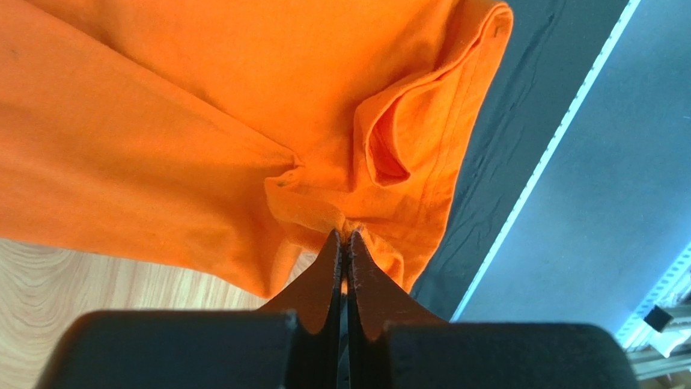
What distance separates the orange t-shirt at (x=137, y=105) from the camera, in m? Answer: It's 0.177 metres away.
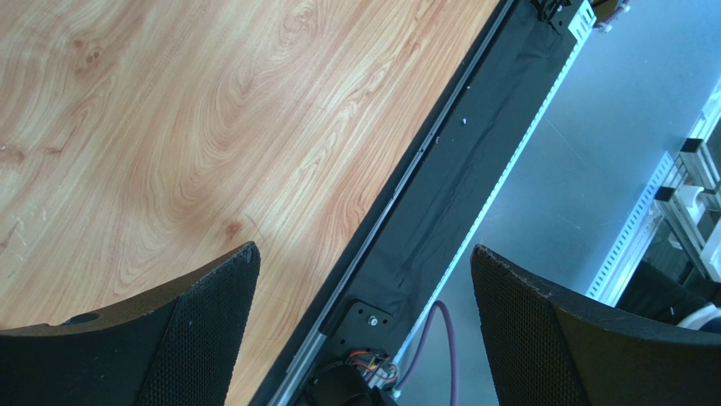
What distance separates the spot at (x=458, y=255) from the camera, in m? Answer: It's 0.478 metres away.
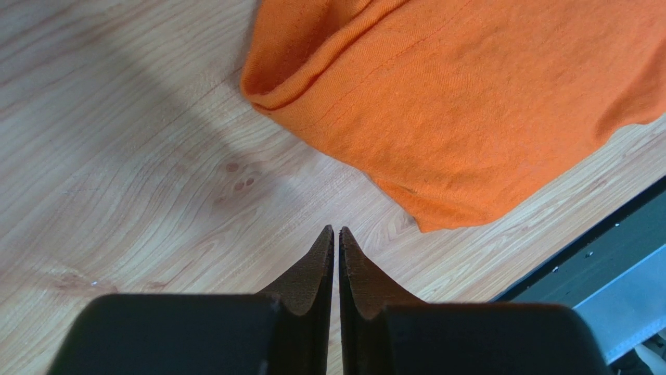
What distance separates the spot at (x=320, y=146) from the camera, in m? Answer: It's 0.144 metres away.
